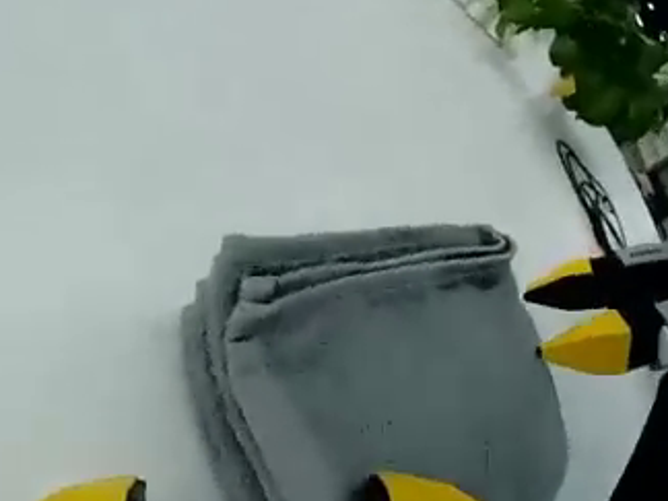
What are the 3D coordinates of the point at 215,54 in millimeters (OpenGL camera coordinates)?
(-68, 119, -239)

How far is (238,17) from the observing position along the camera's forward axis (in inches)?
10.74

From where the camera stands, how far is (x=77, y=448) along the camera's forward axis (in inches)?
4.49

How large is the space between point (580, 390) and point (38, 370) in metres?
0.417

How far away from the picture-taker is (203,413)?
146mm

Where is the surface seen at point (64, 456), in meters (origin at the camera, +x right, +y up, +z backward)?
(-0.086, -0.066, -0.110)

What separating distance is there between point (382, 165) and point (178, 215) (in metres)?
0.150

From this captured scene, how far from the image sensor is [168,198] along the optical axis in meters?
0.178

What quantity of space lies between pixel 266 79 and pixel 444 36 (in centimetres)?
38.7

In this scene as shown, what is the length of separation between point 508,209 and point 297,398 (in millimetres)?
324

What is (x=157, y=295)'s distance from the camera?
156mm

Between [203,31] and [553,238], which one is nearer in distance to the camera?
[203,31]

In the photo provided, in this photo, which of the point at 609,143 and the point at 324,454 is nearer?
the point at 324,454

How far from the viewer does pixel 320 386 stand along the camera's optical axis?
0.133m

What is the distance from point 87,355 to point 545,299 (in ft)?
0.798

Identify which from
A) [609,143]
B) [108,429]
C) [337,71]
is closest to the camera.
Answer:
[108,429]

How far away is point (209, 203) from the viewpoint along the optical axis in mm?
189

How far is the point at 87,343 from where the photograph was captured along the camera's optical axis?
13.2cm

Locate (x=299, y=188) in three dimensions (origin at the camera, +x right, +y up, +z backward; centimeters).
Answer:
(-1.8, 3.3, -22.8)

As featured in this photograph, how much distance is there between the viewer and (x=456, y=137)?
384 mm

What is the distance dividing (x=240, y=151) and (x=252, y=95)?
0.155 feet

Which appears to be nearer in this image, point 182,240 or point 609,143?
point 182,240

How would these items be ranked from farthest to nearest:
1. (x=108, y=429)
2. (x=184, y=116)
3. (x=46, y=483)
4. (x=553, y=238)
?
(x=553, y=238)
(x=184, y=116)
(x=108, y=429)
(x=46, y=483)
